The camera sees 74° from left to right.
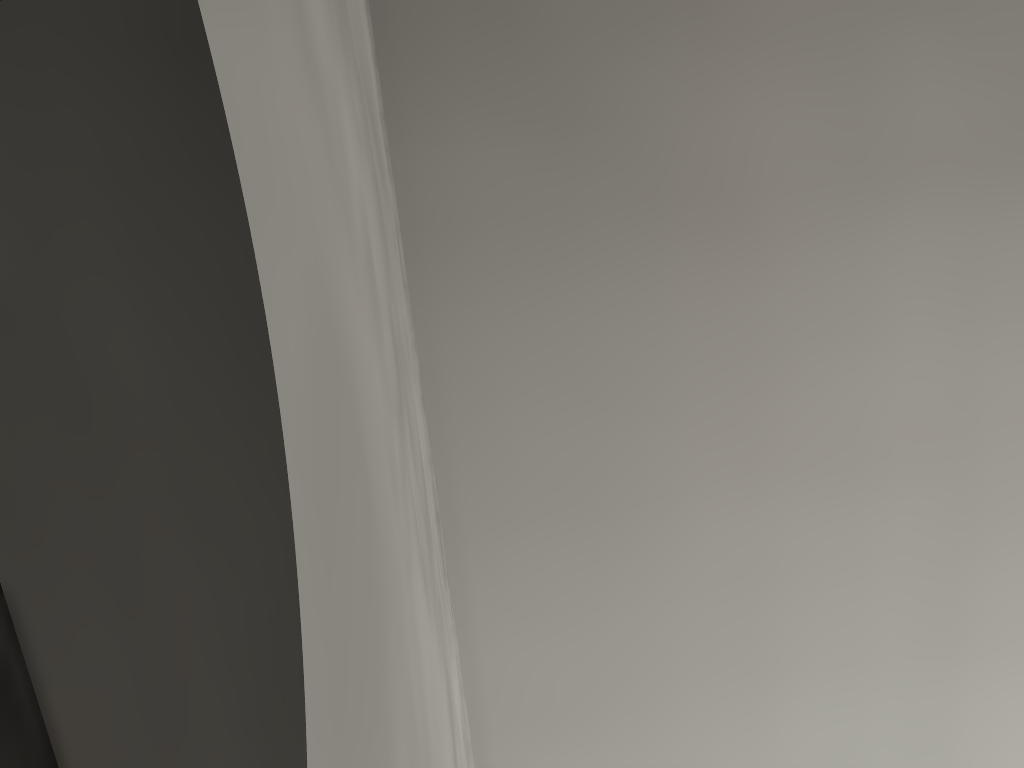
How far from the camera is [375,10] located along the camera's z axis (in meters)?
0.165

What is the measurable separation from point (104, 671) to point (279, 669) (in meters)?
0.048

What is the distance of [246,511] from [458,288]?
0.282 ft

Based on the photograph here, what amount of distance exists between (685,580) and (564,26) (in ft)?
0.536

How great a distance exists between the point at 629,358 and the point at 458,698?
0.100 meters

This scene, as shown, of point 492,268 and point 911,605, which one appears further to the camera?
point 911,605

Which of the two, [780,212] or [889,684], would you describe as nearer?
[780,212]

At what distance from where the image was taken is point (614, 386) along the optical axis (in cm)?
19.5

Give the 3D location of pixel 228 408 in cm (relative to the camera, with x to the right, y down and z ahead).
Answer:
(-7.6, 0.7, 18.2)

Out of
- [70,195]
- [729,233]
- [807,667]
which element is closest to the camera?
[70,195]

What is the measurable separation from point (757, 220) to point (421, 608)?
0.161m

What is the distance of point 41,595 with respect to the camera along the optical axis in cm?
18.6

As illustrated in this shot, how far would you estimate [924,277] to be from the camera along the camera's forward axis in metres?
0.201

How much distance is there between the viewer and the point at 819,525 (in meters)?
0.215

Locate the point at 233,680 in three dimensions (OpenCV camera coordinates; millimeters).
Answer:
(-82, 88, 200)

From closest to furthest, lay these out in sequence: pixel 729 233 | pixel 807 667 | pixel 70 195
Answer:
pixel 70 195 → pixel 729 233 → pixel 807 667

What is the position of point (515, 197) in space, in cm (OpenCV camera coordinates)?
(0.1, -5.0, 17.9)

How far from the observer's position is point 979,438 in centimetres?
21.6

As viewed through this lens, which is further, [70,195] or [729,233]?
[729,233]

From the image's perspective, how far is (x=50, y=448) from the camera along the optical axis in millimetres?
178

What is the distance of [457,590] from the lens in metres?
0.203

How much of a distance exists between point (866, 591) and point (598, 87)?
180 millimetres

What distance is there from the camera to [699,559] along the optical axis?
0.695ft
